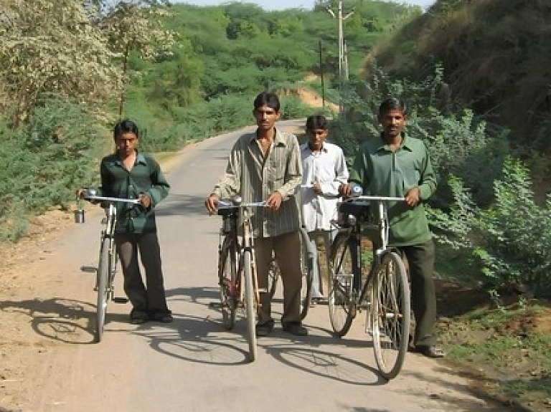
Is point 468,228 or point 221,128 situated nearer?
point 468,228

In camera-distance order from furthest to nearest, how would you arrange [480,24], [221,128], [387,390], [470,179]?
1. [221,128]
2. [480,24]
3. [470,179]
4. [387,390]

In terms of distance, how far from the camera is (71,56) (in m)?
19.9

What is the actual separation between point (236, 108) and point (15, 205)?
59.6 m

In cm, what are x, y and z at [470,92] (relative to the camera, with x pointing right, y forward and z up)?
(432, 1822, 253)

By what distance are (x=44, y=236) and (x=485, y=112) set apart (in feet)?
31.9

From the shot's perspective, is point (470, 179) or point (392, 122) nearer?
point (392, 122)

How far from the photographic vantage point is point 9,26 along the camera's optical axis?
1944cm

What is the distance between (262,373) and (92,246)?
22.4ft

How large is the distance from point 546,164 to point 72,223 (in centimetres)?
832

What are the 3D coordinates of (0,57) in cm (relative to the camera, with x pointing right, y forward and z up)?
(-638, 1905, 344)

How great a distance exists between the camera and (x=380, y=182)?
6.12 m

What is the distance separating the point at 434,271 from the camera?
8820 mm

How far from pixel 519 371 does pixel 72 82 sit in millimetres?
17006

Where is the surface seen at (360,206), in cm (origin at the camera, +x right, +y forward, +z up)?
(65, 630, -1)

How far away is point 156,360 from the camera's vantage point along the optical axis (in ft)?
20.0

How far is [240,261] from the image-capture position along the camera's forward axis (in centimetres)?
638

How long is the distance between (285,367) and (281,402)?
71 cm

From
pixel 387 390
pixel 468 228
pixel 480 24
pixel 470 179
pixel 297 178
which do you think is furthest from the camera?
pixel 480 24

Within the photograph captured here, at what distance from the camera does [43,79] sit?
64.6 ft

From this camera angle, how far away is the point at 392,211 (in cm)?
611

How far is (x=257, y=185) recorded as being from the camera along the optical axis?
21.3 ft

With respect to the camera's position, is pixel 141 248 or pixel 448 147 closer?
pixel 141 248
